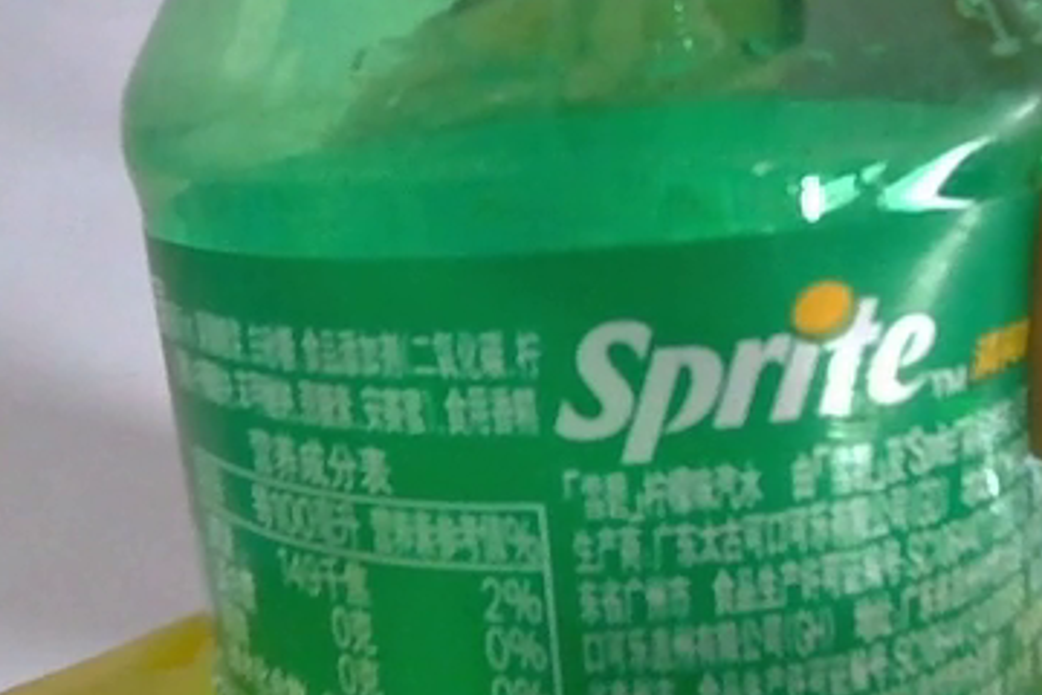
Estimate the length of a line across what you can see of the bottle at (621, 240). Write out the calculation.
Physical span ~ 4.7 cm
Edge pixels: (149, 240), (1028, 240)
Span in the image = 1028 - 149 = 879 px
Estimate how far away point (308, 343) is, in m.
0.055
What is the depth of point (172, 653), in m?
0.082
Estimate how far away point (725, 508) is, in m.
0.054
